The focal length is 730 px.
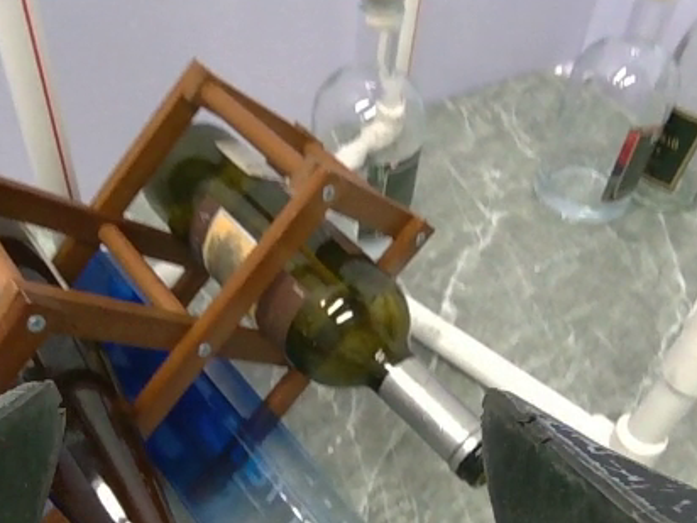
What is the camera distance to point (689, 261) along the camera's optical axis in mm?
700

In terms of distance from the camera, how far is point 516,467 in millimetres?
126

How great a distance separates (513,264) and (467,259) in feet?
0.136

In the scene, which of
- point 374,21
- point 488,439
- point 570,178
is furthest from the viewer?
point 570,178

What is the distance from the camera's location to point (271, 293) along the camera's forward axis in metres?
0.393

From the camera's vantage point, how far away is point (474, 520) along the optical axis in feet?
1.599

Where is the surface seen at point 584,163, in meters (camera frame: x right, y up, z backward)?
(0.213, 0.088, -0.689)

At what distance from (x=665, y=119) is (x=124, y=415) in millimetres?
544

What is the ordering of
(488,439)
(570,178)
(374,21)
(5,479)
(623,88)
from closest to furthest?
(5,479) < (488,439) < (374,21) < (623,88) < (570,178)

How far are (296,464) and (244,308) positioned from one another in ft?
0.374

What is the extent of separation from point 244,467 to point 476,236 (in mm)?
365

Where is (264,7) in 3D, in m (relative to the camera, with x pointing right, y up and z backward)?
(-0.078, 0.230, -0.680)

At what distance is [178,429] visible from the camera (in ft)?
1.426

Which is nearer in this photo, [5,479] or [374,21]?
[5,479]

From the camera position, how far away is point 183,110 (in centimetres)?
43.2

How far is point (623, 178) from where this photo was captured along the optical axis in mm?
686

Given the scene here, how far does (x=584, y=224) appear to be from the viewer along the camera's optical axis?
72.9 centimetres

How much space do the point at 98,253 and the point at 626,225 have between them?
0.513 metres

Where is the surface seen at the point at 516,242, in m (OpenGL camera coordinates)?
(0.156, 0.016, -0.700)

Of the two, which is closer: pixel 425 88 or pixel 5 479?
pixel 5 479

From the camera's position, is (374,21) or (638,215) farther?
(638,215)

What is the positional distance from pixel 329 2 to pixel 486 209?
250mm

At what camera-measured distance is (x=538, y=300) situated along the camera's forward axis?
0.647m
